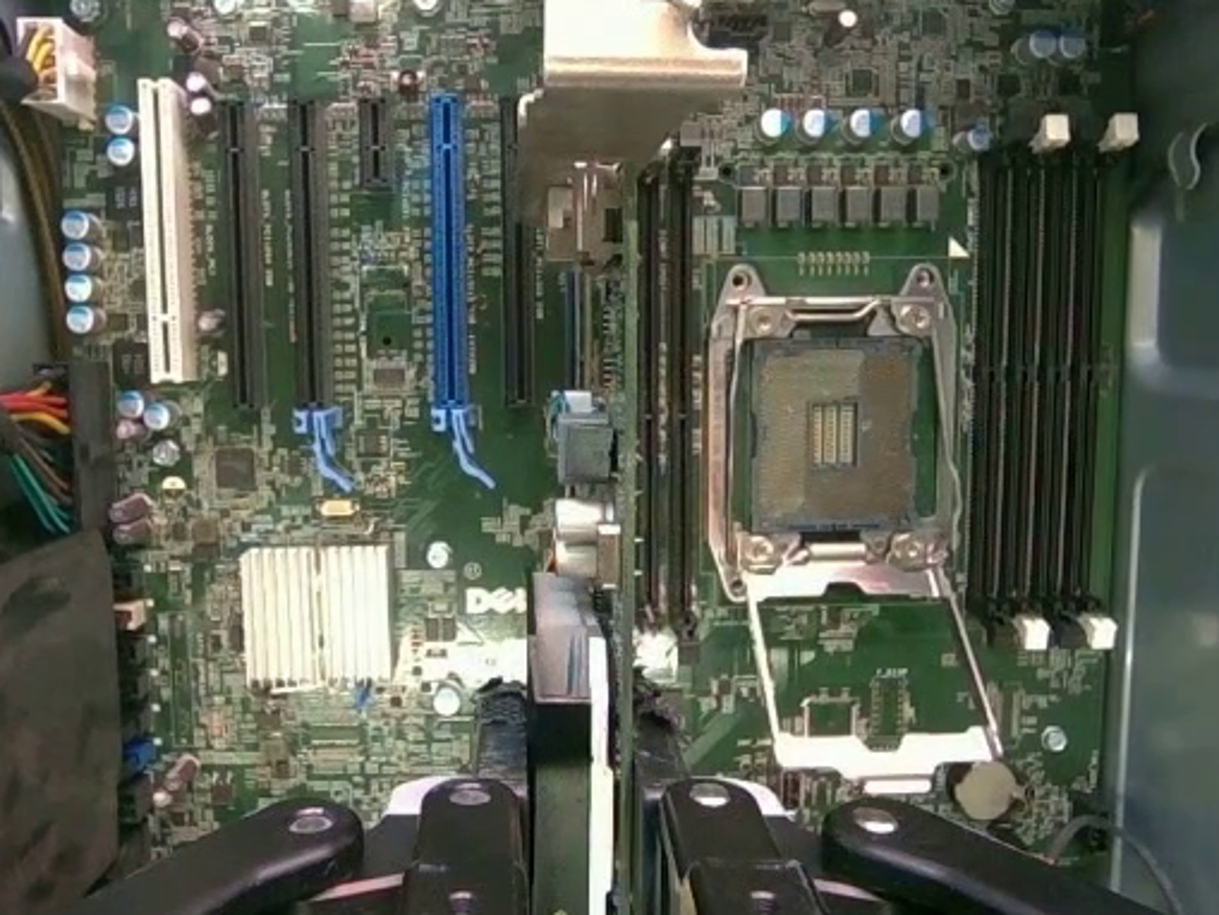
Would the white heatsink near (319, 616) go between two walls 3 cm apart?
No

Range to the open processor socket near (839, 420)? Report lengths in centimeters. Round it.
It's about 29 cm away.

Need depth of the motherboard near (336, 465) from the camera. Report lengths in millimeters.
287 mm or so.

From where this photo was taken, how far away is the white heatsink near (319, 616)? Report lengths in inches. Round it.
Close to 11 in.

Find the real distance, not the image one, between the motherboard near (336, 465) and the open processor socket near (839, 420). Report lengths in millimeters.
Around 154 mm, point to point.

